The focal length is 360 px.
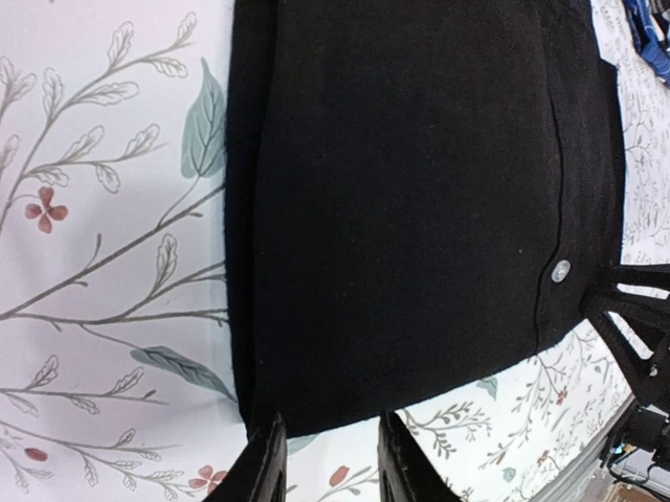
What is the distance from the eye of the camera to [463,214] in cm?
12.3

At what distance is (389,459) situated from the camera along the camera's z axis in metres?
0.075

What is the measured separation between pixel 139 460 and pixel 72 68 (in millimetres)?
122

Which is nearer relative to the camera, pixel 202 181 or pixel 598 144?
pixel 202 181

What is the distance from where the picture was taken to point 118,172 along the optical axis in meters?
0.083

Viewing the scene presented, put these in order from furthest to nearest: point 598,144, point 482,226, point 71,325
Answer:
1. point 598,144
2. point 482,226
3. point 71,325

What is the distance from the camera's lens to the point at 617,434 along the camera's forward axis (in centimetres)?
34.3

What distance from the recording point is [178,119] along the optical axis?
0.293 feet

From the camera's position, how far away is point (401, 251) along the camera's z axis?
116mm

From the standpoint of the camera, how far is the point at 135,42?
8.0cm

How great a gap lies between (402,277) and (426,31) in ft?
0.283

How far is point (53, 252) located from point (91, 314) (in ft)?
0.066

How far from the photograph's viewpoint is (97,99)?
0.255 ft

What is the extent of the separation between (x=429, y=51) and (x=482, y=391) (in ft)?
0.527

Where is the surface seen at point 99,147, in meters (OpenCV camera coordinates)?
(-0.063, -0.027, 0.080)

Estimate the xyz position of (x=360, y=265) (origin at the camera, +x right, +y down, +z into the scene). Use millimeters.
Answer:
(9, 6, 111)

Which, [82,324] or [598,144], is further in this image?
[598,144]
